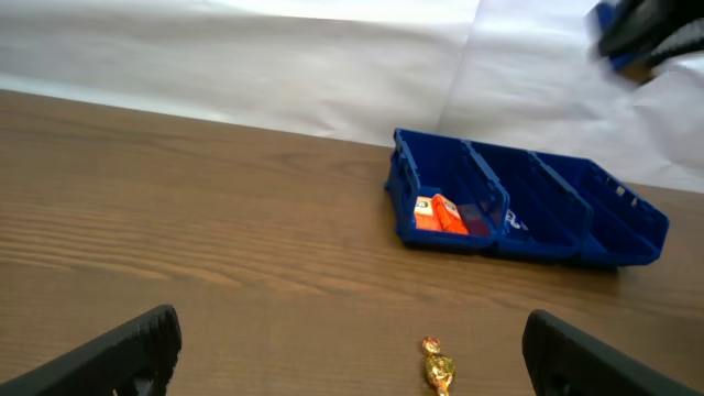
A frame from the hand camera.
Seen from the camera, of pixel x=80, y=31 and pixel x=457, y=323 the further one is pixel x=80, y=31.
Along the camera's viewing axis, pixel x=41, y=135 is 18.3 inches out.
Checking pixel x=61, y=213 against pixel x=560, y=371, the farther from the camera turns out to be pixel x=61, y=213.
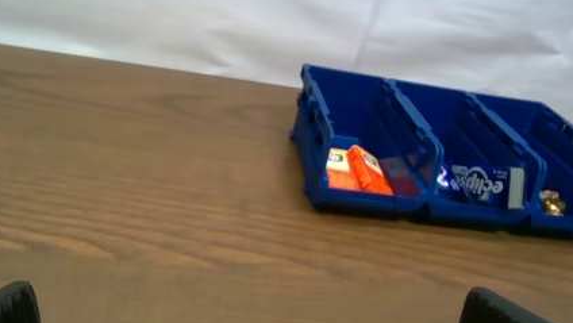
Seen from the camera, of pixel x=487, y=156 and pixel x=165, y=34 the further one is pixel x=165, y=34.
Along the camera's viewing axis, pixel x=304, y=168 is 17.5 inches out.
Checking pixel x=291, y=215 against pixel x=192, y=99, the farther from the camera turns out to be pixel x=192, y=99.
